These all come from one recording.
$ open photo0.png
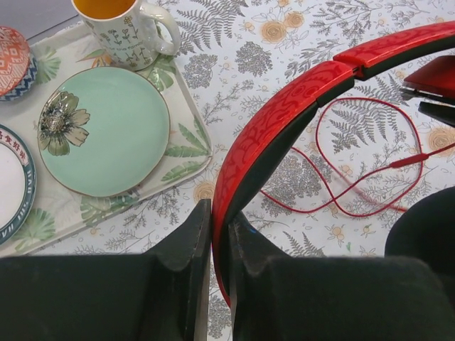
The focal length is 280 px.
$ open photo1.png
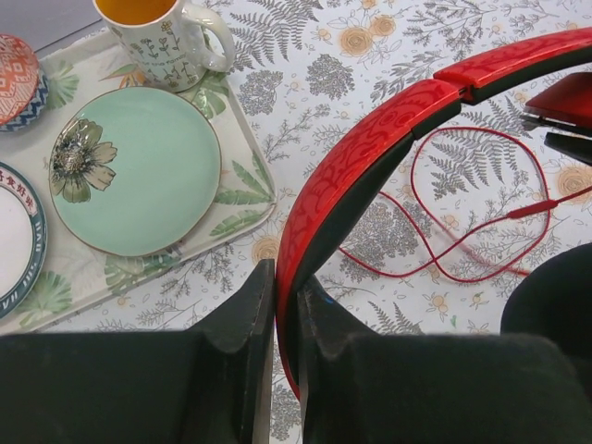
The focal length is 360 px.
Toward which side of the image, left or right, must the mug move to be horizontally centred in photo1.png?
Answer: right
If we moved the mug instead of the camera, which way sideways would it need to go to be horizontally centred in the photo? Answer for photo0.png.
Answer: right
